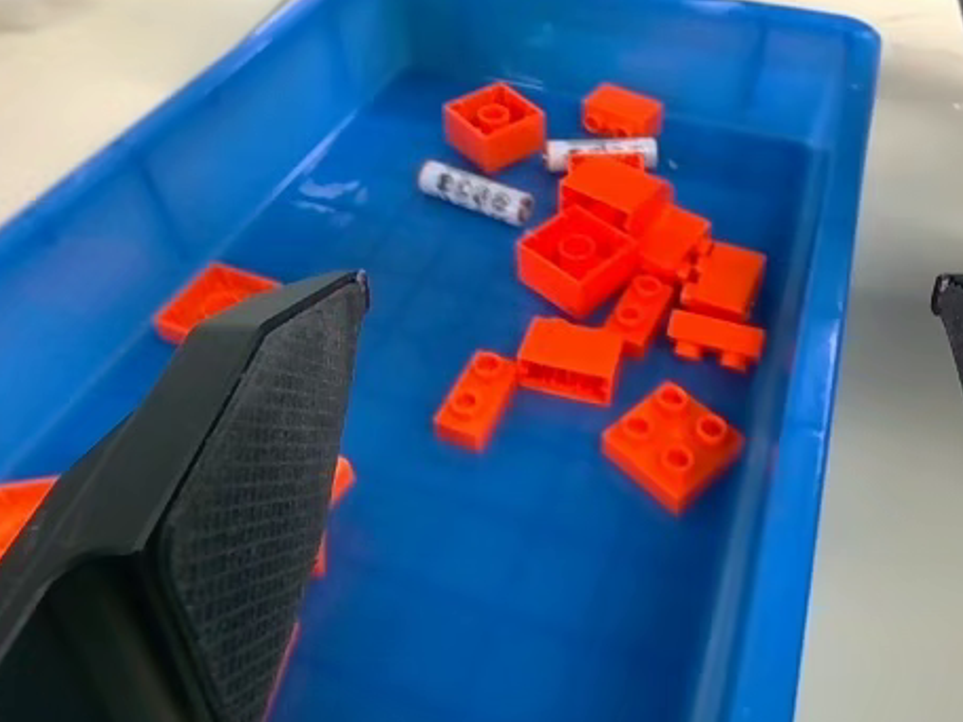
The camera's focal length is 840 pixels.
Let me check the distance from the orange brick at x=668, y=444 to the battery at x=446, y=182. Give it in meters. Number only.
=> 0.145
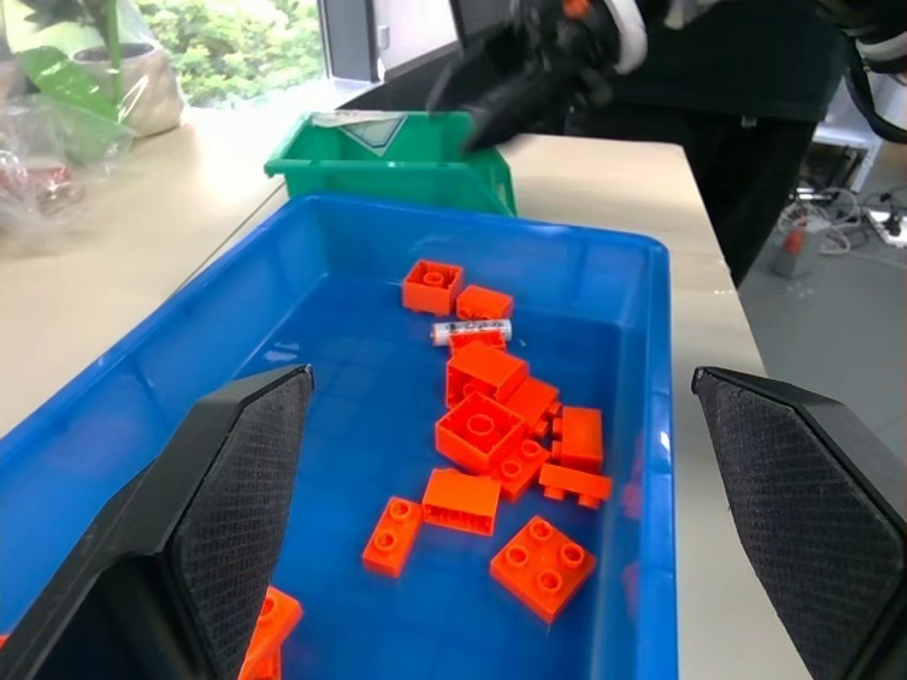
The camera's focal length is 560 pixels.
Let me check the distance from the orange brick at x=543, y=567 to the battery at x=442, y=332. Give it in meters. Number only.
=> 0.145
